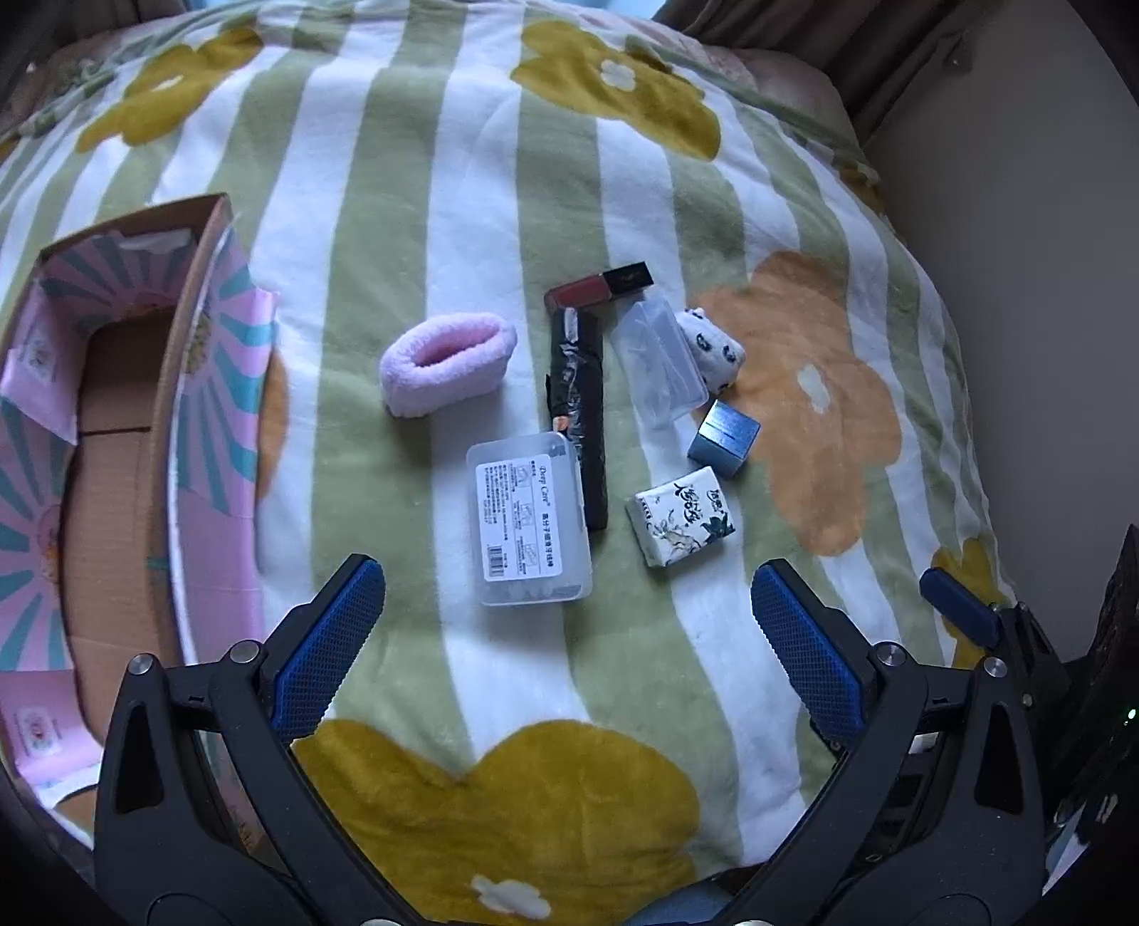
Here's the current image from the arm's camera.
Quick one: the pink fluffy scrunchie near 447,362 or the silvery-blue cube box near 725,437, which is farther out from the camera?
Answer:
silvery-blue cube box
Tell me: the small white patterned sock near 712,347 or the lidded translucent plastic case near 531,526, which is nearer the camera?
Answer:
lidded translucent plastic case
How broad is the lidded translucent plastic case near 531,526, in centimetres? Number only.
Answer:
5.7
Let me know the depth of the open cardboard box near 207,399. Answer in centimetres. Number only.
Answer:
15.5
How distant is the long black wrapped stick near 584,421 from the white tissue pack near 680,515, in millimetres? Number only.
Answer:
84
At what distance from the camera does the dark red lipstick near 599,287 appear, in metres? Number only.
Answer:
0.305
